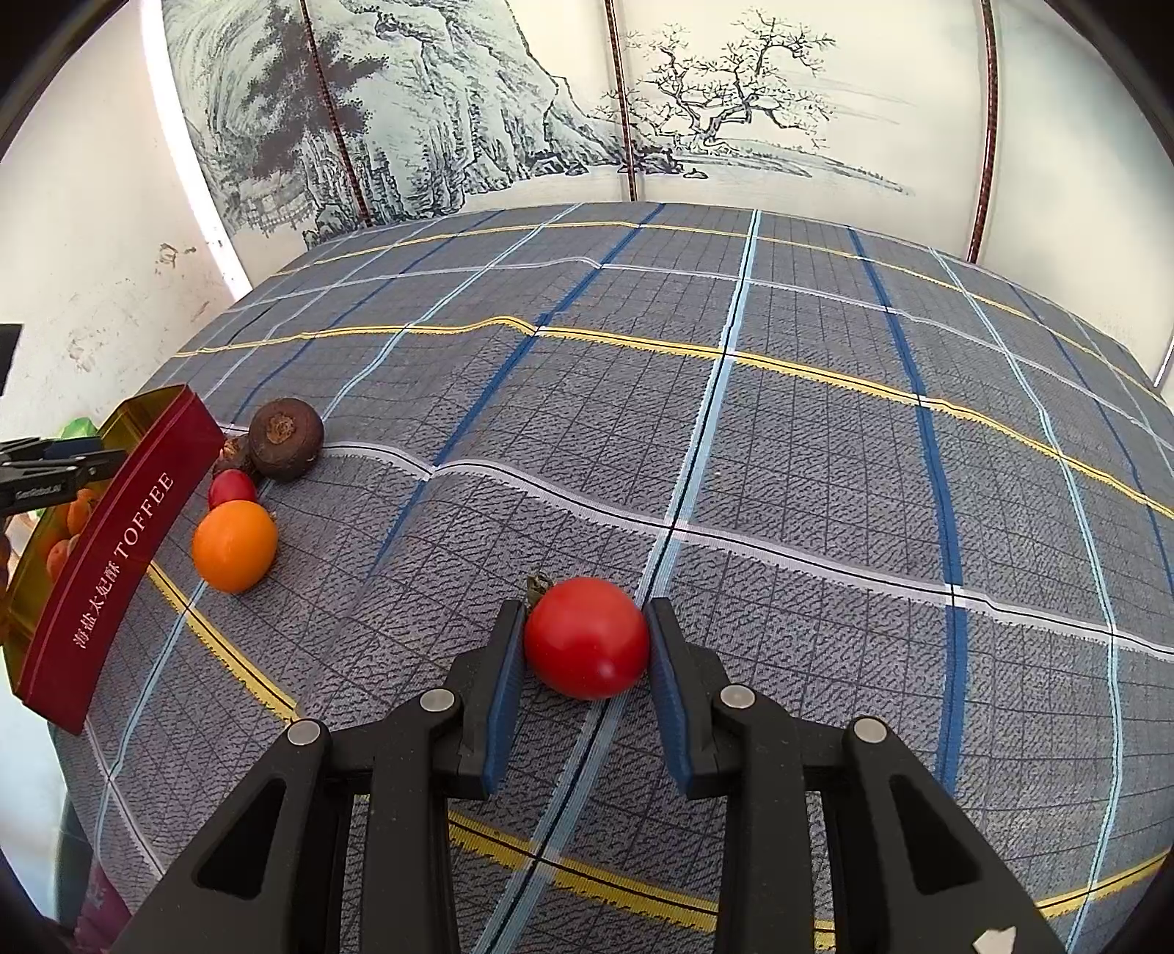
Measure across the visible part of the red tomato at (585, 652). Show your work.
Physical size ≈ 3.0 cm
Edge pixels: (583, 700), (589, 577)
Apparent size = √((589 - 583)² + (700 - 577)²) = 123 px
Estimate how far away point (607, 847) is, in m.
0.09
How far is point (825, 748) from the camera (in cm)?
6.3
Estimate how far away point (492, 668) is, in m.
0.09
